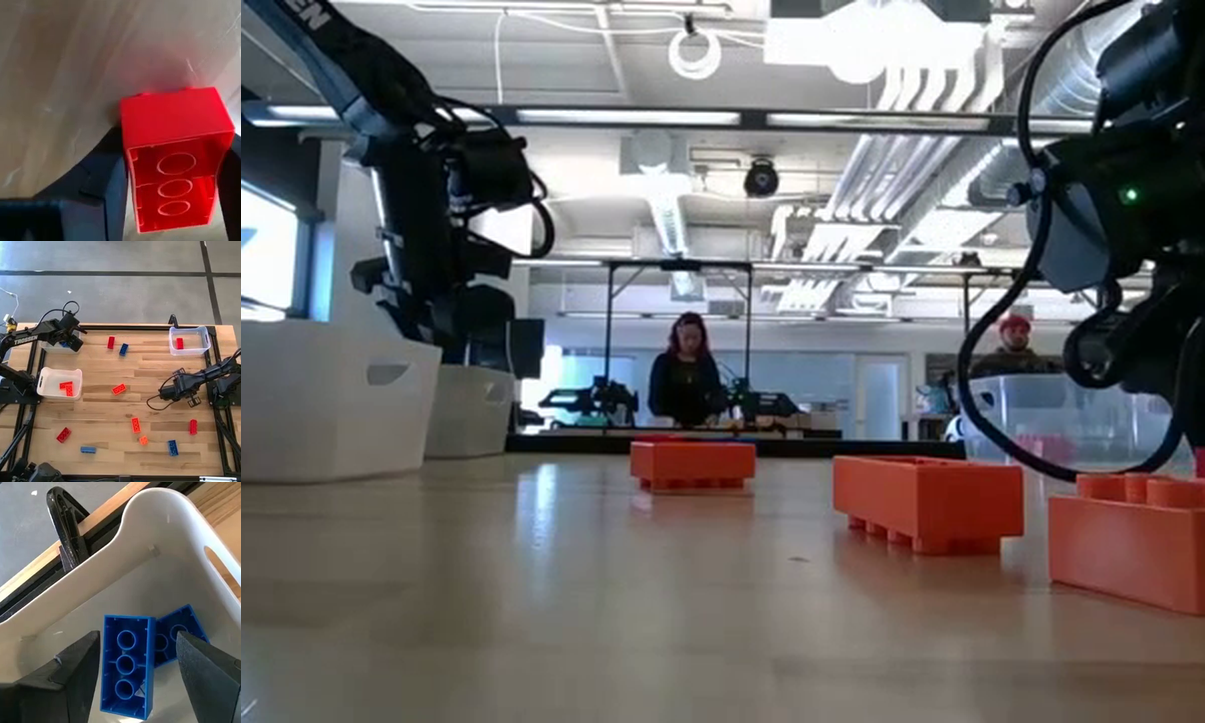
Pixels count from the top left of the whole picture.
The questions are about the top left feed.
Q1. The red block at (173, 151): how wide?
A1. I'd put it at 2.9 centimetres.

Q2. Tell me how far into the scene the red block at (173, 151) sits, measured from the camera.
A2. Somewhere near 8.3 centimetres.

